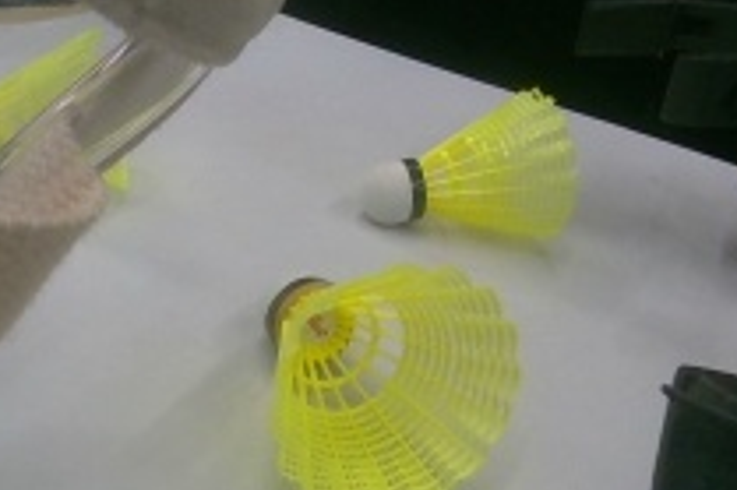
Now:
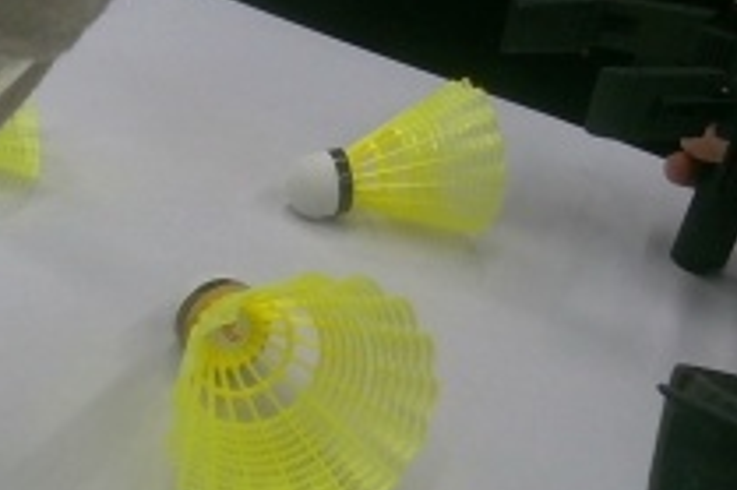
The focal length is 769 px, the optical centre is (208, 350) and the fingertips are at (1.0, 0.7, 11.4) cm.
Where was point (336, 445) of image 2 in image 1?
[422, 431]
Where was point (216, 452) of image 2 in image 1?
[310, 436]
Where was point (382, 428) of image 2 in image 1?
[466, 413]
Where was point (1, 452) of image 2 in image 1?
[110, 434]
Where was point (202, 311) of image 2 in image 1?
[293, 307]
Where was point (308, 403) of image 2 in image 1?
[393, 392]
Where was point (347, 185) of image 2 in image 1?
[420, 192]
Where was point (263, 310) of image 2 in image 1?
[349, 305]
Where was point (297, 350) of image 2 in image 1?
[382, 343]
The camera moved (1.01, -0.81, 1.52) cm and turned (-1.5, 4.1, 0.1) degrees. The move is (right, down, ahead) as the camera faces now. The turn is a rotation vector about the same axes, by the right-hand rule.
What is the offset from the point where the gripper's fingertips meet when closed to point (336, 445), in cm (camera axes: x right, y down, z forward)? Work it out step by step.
Same point in image 1: (422, 431)
Lens distortion: small
Corrected for the turn = (422, 431) rotated by (1.5, -4.1, -0.1) degrees = (363, 409)
Disparity in y = 409 - 445 = -36 px
Pixels from centre = 409 - 350 = 59 px
Depth = (focal length × move down - pixels from centre × move ahead) / disparity = (769 × (-0.81) - 59 × 1.52) / (-36) = (-622.89 - 89.68) / (-36) = -712.57 / (-36) = 19.8 cm
Right of the camera = (x - centre x) × depth / focal length = (336 - 208) × 19.8 / 769 = 3.3 cm
Down from the camera = (y - centre y) × depth / focal length = (445 - 350) × 19.8 / 769 = 2.4 cm
Offset = (right, down, depth) - fingertips = (3.3, 2.4, 19.8) - (1.0, 0.7, 11.4) = (2.3, 1.7, 8.4) cm
Would closing now pinch that exact spot? no
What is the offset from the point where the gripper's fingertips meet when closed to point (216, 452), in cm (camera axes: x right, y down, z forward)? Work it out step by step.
Same point in image 1: (310, 436)
Lens distortion: small
Corrected for the turn = (310, 436) rotated by (1.5, -4.1, -0.1) degrees = (254, 415)
Disparity in x = 254 - 216 = 38 px
Pixels from centre = 254 - 208 = 46 px
Depth = (focal length × move right - pixels from centre × move ahead) / disparity = (769 × 1.01 - 46 × 1.52) / 38 = (776.69 - 69.92) / 38 = 706.77 / 38 = 18.6 cm
Right of the camera = (x - centre x) × depth / focal length = (216 - 208) × 18.6 / 769 = 0.2 cm
Down from the camera = (y - centre y) × depth / focal length = (452 - 350) × 18.6 / 769 = 2.5 cm
Offset = (right, down, depth) - fingertips = (0.2, 2.5, 18.6) - (1.0, 0.7, 11.4) = (-0.8, 1.8, 7.2) cm
Would closing now pinch that exact spot? no
